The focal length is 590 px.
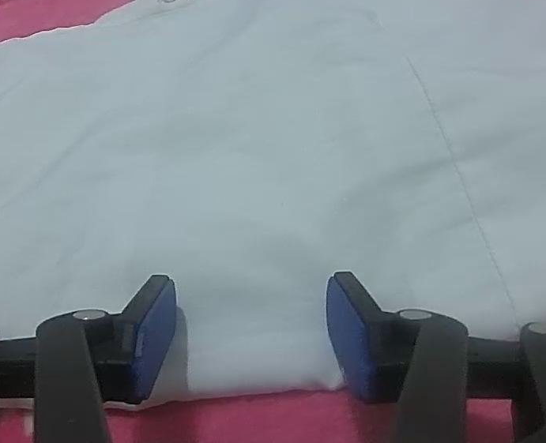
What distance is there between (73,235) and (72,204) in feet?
0.059

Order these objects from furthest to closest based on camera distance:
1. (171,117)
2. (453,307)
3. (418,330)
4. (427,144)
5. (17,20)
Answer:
1. (17,20)
2. (171,117)
3. (427,144)
4. (453,307)
5. (418,330)

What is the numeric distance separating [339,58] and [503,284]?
13.4 cm

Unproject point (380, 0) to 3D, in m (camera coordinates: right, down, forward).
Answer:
(0.055, -0.110, 0.280)

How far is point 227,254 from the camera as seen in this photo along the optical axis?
0.586ft

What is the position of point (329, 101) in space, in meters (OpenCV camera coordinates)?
(0.022, -0.046, 0.224)

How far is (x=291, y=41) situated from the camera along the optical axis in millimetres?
265

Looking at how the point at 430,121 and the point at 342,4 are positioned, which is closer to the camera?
the point at 430,121

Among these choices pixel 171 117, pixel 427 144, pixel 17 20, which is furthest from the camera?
pixel 17 20

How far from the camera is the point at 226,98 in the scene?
24.5cm

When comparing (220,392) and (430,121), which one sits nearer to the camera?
(220,392)

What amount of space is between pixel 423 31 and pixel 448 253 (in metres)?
0.132

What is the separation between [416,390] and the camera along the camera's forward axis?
0.078m

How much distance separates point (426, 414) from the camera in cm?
7.0

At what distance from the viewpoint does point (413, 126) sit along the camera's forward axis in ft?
0.659

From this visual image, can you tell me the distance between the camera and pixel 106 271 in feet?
0.577

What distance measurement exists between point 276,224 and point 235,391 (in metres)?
0.056

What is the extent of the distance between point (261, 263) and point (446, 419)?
0.110m

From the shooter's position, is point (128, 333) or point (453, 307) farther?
point (453, 307)

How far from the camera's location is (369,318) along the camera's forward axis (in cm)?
10.9

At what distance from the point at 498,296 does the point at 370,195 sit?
56 mm

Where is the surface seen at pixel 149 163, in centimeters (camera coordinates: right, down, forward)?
(-4.7, -2.2, 22.4)

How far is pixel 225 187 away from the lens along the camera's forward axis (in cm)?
20.2
